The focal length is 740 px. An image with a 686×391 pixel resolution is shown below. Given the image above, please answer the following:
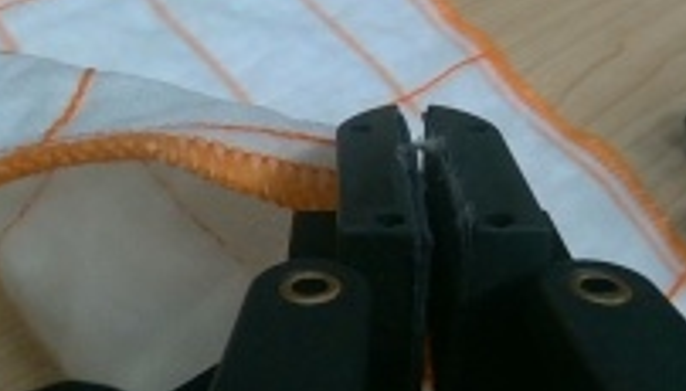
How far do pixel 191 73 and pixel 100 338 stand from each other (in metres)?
0.090

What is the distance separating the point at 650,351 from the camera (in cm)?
6.2

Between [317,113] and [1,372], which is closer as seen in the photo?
[1,372]

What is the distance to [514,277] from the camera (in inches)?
3.07

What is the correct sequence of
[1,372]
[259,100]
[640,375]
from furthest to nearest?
[259,100]
[1,372]
[640,375]

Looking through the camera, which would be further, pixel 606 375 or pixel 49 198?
pixel 49 198

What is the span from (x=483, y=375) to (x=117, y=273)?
0.344 ft

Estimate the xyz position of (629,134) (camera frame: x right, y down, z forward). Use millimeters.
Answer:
(100, -21, 255)

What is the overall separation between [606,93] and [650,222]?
0.184ft

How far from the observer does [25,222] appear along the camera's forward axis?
0.552ft

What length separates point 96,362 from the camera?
154 millimetres

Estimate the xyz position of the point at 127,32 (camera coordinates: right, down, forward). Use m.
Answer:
(-0.065, -0.050, 0.221)

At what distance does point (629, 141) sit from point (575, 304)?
0.202 m

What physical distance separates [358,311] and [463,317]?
1.6 centimetres

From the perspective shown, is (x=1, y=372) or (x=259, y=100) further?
(x=259, y=100)

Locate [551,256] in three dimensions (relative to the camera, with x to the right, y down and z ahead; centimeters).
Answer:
(2.2, 0.6, 7.8)

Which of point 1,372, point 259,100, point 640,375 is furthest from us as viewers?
point 259,100

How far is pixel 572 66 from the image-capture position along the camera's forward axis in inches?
10.61

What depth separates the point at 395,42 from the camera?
246 mm

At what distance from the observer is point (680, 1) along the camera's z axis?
315mm

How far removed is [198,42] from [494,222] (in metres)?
0.165

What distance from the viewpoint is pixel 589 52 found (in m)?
0.277

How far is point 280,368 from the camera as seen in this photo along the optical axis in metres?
0.062
